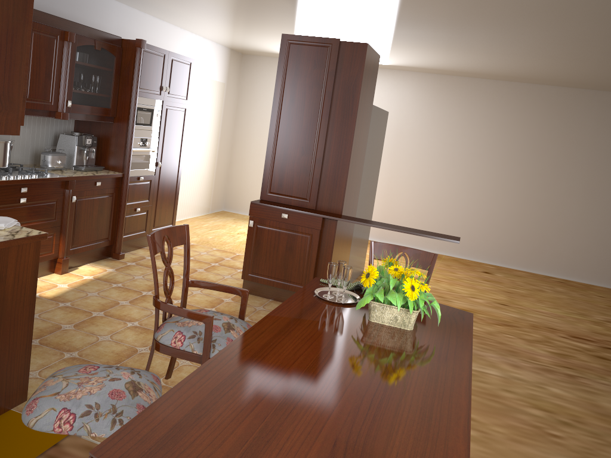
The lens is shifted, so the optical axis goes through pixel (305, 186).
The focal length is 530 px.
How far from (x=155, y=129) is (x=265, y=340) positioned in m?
3.97

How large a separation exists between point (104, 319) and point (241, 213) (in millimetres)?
4778

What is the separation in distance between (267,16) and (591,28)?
274 cm

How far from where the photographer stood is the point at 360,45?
4.19 metres

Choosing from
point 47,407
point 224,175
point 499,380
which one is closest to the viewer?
point 47,407

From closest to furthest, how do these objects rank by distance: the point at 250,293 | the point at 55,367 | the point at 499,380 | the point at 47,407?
the point at 47,407
the point at 55,367
the point at 499,380
the point at 250,293

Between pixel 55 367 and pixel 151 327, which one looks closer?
pixel 55 367

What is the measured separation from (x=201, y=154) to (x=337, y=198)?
3.57 metres

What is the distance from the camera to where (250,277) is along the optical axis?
14.5 feet

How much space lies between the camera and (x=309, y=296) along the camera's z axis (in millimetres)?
2233

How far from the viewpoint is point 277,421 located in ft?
4.14

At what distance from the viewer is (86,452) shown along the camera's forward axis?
7.23ft

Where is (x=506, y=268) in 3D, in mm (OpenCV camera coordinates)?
(2669, 1089, 7013)

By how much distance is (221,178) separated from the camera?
8139 mm

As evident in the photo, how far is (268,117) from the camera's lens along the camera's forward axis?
806 centimetres

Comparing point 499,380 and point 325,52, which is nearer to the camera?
point 499,380

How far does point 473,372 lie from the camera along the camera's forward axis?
3558mm

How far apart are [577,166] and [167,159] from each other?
511 cm

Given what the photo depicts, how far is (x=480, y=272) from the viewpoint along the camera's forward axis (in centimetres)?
658

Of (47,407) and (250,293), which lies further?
(250,293)

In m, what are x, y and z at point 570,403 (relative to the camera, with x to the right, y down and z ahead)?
(1.66, 1.36, 3.30)

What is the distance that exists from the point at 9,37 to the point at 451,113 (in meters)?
6.04

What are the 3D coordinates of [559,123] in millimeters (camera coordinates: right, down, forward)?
(3281, -816, 6817)
